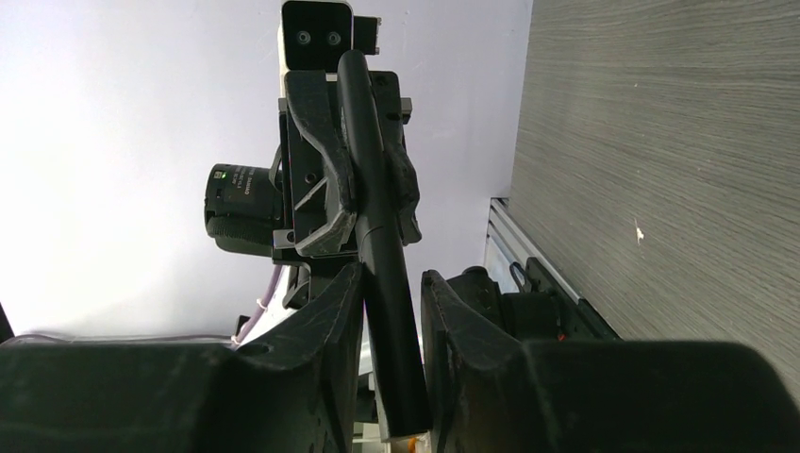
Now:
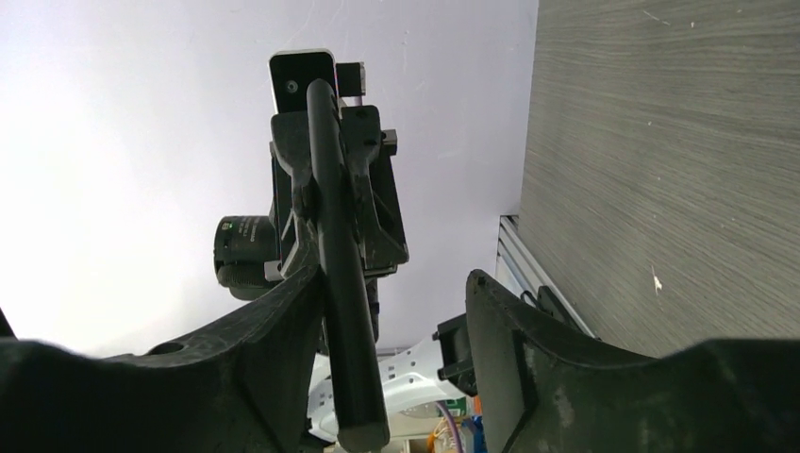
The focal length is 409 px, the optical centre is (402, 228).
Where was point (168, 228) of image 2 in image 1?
[163, 197]
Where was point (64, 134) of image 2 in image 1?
[63, 96]
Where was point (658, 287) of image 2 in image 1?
[640, 237]
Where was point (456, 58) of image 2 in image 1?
[453, 40]
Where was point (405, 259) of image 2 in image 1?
moved
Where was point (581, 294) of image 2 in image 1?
[568, 259]
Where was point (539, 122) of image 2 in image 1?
[531, 100]
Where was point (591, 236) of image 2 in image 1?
[579, 201]
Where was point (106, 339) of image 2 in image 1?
[91, 309]
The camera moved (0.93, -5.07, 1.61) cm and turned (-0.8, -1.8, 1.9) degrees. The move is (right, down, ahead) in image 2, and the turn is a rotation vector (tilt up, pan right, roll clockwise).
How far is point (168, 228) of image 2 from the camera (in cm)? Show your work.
Match in image 1: (163, 197)
Lens distortion: small
Corrected for the turn = (163, 197) rotated by (0.8, 1.8, -1.9) degrees = (179, 199)
Parallax in y = 199 - 228 = -29 px
Pixels from centre = 199 - 228 = -29 px
Depth = (focal length * move down - pixels from centre * move ahead) / parallax = (409 * (-5.07) - (-29) * 1.61) / (-29) = (-2073.63 - (-46.69)) / (-29) = -2026.94 / (-29) = 69.9 cm
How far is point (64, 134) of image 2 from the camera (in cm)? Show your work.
Match in image 1: (63, 96)
Lens distortion: small
Corrected for the turn = (63, 96) rotated by (0.8, 1.8, -1.9) degrees = (79, 104)
Parallax in y = 104 - 134 = -30 px
Pixels from centre = 104 - 228 = -124 px
Depth = (focal length * move down - pixels from centre * move ahead) / parallax = (409 * (-5.07) - (-124) * 1.61) / (-30) = (-2073.63 - (-199.64)) / (-30) = -1873.99 / (-30) = 62.5 cm
